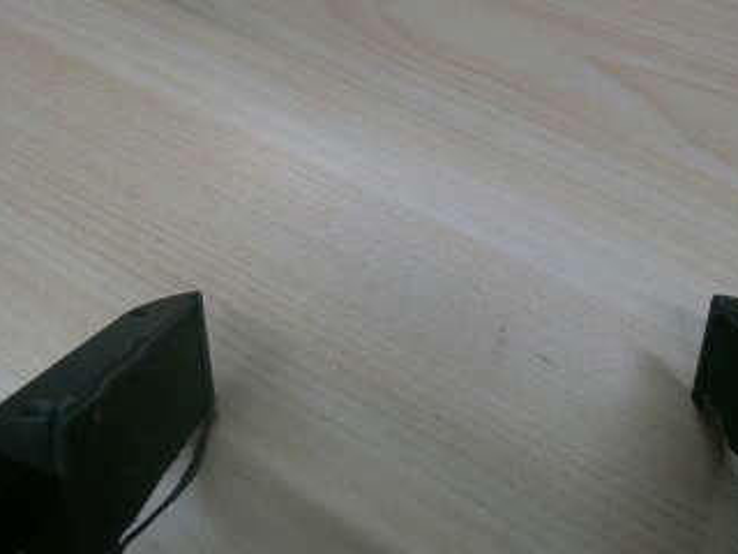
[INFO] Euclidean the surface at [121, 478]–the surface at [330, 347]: 4.7 centimetres
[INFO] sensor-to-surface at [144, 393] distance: 6.8 centimetres
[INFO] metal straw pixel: Not in this picture
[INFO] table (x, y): [439, 174]
